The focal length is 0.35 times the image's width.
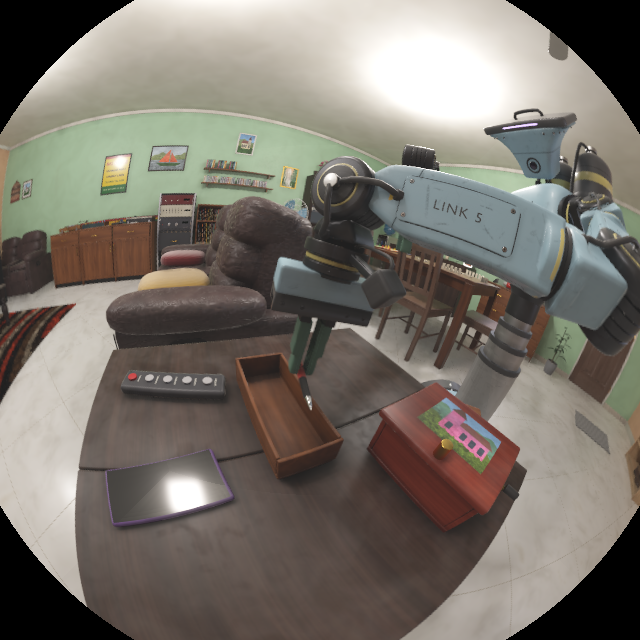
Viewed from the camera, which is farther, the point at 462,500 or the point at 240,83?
the point at 240,83

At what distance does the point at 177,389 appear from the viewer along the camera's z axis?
270 mm

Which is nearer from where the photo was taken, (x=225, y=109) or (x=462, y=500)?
(x=462, y=500)

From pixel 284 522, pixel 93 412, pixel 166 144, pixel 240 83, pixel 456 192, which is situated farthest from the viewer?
pixel 166 144

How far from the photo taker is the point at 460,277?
140.5 centimetres

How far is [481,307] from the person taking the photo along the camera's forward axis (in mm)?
2642

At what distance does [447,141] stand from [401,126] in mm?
750

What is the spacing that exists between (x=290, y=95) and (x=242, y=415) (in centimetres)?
352.5

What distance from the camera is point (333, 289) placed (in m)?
0.222

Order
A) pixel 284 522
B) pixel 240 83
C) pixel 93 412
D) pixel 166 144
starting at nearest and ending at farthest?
pixel 284 522, pixel 93 412, pixel 240 83, pixel 166 144

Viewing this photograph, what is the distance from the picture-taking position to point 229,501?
16.4cm

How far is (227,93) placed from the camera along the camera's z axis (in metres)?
1.704

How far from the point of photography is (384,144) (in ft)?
10.198

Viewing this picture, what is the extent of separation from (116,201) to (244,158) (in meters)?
2.224

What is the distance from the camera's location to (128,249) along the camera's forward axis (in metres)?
2.099

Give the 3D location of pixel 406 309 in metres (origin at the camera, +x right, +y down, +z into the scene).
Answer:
(1.228, -0.149, 3.001)

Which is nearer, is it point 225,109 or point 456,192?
point 456,192

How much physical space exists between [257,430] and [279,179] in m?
4.044

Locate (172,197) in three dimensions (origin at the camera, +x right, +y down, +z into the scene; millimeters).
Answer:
(-2019, -1677, 2259)

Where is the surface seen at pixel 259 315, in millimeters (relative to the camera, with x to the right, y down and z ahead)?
(-204, -15, 735)

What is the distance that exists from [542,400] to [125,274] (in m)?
5.103

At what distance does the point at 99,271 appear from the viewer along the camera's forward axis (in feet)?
6.379

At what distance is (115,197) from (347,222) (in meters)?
4.105
